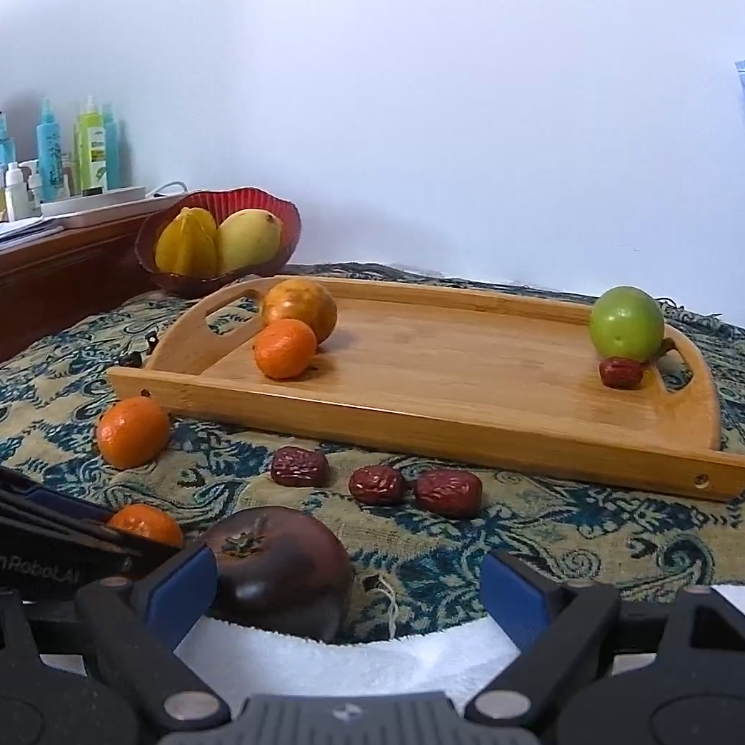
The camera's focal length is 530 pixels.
to bring the red bowl at pixel column 290, row 222 to the red date at pixel column 453, row 493, closer to camera or farther from camera?
Answer: Closer.
Does the width of the red date at pixel column 453, row 493 exceed 0.05 metres?
Answer: No.
To be at the red bowl at pixel column 290, row 222, must the wooden tray at pixel column 428, row 370 go farther from the camera or closer to it?
Answer: Farther.
On the screen, to get to the red date at pixel column 453, row 493, which vertical direction does the green fruit at pixel column 627, row 325 need to take?
Answer: Down.
Going by the photo, to move the wooden tray at pixel column 428, row 370 to where the brownish orange fruit at pixel column 131, row 431 is, would you go right or left?
Answer: Left.
To put the red bowl at pixel column 290, row 222 at the wooden tray at pixel column 428, row 370, which way in the frame must it move? Answer with up or down.
Answer: Down.
If the robot picked up the red bowl at pixel column 290, row 222, would it need to carry it left or right to reach the wooden tray at pixel column 428, row 370?
Answer: Right.
